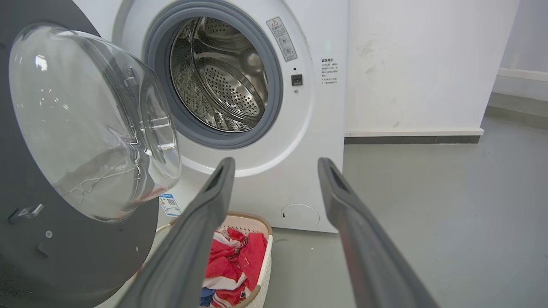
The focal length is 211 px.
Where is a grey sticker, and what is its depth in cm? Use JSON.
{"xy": [282, 39], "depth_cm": 40.8}
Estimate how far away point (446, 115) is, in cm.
94.6
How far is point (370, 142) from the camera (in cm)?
108.0
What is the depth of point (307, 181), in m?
0.55
